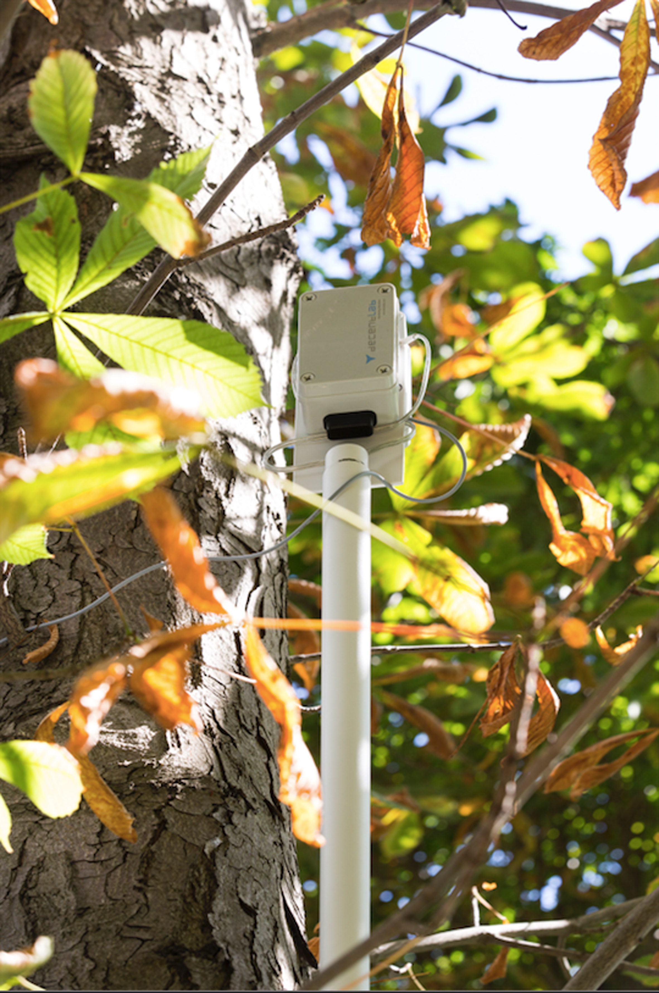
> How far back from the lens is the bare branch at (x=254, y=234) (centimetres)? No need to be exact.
75 centimeters
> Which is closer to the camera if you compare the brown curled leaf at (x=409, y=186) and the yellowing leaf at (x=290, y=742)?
the yellowing leaf
